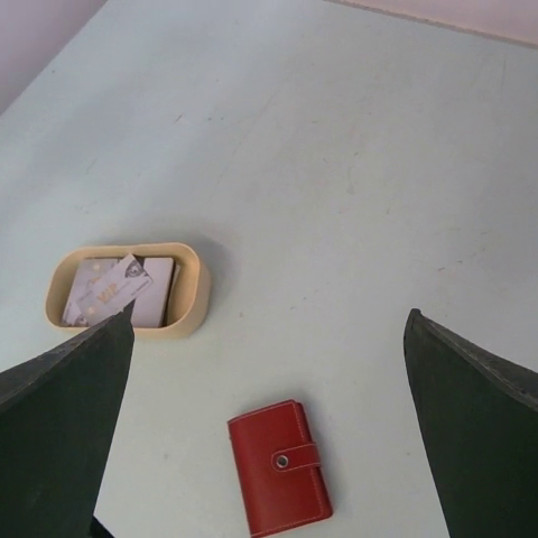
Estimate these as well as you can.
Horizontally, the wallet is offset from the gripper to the right.
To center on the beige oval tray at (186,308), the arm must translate left.
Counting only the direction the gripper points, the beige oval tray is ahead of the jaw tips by 221 millimeters.
